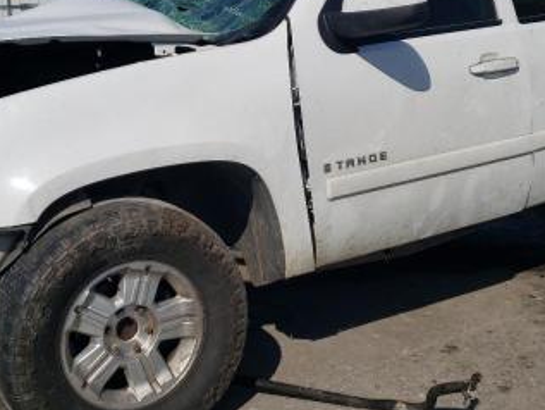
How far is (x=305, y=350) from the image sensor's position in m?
4.13

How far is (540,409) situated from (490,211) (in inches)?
36.9

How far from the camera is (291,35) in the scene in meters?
3.37

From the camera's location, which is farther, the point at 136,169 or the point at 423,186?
the point at 423,186

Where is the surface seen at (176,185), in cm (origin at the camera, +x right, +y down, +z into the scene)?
(-38, -8, 364)

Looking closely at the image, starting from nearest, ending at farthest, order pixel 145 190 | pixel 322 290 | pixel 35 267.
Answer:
pixel 35 267 → pixel 145 190 → pixel 322 290

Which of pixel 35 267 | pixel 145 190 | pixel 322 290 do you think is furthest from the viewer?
pixel 322 290

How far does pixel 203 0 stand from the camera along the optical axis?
12.8 ft

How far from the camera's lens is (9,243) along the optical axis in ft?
9.94

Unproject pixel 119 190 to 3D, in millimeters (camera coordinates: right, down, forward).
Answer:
(-563, -54, 3351)

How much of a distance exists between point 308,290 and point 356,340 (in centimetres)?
71

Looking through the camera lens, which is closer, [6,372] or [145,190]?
[6,372]

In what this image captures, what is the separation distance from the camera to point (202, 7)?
151 inches

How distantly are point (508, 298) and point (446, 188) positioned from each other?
3.77 ft

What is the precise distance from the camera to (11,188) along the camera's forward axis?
289cm

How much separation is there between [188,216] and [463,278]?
7.67ft

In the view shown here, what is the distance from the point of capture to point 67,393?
9.99ft

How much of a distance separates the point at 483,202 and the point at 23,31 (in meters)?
2.08

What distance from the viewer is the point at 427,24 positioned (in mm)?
3782

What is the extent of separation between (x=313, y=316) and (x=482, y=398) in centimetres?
110

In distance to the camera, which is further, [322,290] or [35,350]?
[322,290]

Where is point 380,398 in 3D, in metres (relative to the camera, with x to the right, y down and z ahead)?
(0.42, 0.76, 3.63)

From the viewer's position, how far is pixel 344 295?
480 cm
